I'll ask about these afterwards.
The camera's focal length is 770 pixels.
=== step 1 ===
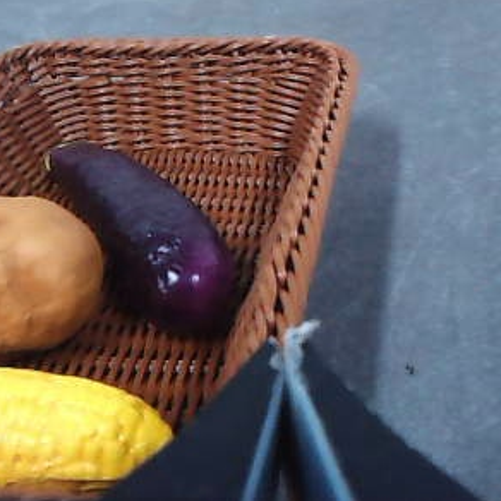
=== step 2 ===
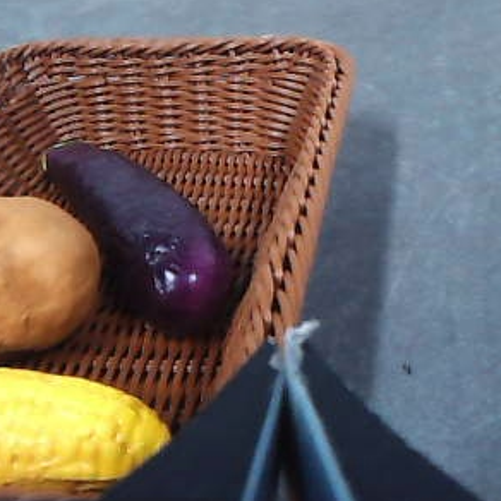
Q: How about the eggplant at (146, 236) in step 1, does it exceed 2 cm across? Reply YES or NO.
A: YES
